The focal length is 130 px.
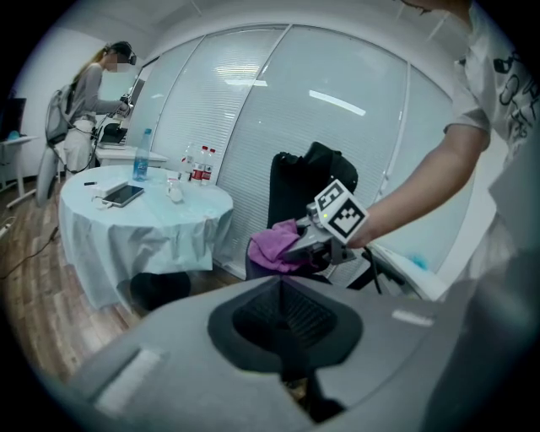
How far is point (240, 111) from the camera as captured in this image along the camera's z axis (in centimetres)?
78.5

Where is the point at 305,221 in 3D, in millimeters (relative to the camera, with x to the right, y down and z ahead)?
(65, 17, 281)

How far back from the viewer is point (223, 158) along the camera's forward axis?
0.883 m

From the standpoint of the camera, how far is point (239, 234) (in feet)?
3.243

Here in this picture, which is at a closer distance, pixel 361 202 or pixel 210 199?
pixel 210 199

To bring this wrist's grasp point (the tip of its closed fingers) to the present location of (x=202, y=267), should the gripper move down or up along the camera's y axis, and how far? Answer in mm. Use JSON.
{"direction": "down", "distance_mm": 113}

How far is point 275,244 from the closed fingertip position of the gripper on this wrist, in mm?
137

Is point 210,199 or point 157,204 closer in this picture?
point 157,204

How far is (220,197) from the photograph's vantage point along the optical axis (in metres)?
0.630

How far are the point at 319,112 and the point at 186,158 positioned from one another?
865 mm

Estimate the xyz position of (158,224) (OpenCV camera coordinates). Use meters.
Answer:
(-0.295, 0.026, 0.252)

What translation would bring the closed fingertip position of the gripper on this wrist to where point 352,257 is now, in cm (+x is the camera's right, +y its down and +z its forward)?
(15.6, 4.1, 13.3)

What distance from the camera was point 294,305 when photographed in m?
0.083

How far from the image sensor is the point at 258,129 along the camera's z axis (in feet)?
2.603

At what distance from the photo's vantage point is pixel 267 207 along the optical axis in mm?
897

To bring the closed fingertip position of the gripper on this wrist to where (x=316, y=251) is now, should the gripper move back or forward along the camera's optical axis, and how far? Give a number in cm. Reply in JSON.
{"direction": "forward", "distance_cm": 12.7}

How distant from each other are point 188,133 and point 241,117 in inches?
21.40

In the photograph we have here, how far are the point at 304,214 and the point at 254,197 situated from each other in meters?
0.438

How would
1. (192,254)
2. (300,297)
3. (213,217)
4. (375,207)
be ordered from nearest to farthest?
(300,297)
(375,207)
(192,254)
(213,217)

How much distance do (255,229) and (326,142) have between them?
0.783 metres

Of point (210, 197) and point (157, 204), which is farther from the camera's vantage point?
point (210, 197)

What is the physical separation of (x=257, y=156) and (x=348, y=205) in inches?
31.30

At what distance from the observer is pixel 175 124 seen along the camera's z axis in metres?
0.913

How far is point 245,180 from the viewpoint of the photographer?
0.887 metres

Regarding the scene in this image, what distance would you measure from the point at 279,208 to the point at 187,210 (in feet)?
1.194

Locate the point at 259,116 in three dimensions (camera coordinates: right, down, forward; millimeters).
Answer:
(-118, -688, 772)

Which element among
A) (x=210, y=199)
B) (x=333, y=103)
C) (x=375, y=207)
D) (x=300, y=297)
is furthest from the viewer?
(x=333, y=103)
